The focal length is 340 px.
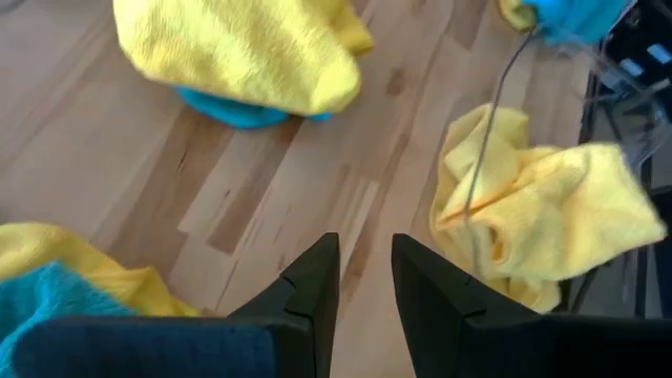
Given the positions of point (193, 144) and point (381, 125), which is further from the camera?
point (381, 125)

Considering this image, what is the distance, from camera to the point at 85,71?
0.248m

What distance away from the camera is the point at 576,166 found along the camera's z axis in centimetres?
29.0

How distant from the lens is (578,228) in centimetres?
28.3

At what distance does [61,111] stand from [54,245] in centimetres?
9.6

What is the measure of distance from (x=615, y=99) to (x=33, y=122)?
65.8 cm

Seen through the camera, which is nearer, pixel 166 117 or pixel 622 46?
pixel 166 117

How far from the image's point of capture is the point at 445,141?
1.140ft

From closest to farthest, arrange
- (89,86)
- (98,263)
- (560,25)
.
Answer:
1. (98,263)
2. (89,86)
3. (560,25)

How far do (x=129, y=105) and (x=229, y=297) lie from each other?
0.162 m

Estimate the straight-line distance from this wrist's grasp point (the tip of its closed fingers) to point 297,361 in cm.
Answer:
6.6

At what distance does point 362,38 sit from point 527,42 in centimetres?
28.2

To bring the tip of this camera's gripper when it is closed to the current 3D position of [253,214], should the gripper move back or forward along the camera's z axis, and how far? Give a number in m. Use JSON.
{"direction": "forward", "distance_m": 0.158}

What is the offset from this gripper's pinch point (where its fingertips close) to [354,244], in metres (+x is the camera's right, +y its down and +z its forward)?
(0.003, 0.025, 0.182)

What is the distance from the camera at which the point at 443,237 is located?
1.021ft

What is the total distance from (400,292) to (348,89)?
19.0 centimetres

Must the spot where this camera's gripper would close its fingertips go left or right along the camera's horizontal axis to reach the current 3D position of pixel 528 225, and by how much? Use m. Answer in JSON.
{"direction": "right", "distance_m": 0.134}

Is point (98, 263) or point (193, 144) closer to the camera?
point (98, 263)

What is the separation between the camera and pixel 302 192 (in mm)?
286

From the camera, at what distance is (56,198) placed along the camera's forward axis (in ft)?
0.737

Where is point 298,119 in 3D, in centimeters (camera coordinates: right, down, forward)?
(-3.5, -6.4, 30.0)

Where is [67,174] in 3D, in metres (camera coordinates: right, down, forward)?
(-0.185, -0.012, 0.230)

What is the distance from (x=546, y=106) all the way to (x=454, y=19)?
159 mm

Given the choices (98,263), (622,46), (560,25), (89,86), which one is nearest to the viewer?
(98,263)

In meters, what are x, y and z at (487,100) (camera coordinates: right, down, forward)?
(0.171, -0.106, 0.389)

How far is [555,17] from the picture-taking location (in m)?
0.411

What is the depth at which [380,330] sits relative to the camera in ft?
0.927
